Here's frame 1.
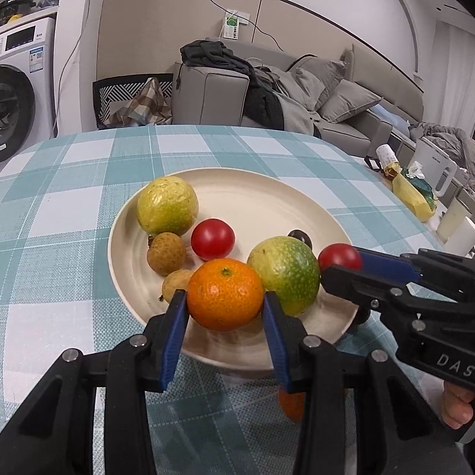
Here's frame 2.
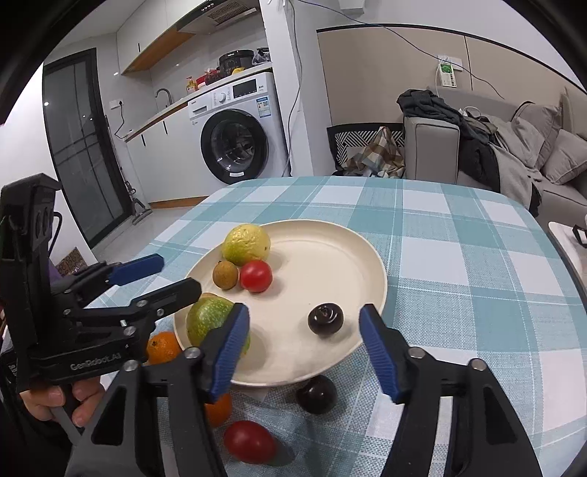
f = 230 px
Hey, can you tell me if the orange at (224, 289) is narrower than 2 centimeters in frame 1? No
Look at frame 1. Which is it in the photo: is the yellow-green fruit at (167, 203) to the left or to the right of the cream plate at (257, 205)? Left
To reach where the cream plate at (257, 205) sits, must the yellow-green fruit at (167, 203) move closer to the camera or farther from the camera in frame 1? Farther
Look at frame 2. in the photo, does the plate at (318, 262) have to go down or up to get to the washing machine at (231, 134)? Up
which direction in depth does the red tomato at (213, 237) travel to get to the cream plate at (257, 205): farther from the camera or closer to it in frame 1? Farther
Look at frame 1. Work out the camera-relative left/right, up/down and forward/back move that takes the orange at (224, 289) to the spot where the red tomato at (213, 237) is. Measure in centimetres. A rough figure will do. Left 1 centimeter; up 2 centimeters; forward 6 centimeters
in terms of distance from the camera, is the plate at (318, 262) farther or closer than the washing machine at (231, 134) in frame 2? Closer
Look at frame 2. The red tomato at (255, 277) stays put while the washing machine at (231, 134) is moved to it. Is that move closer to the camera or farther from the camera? Closer
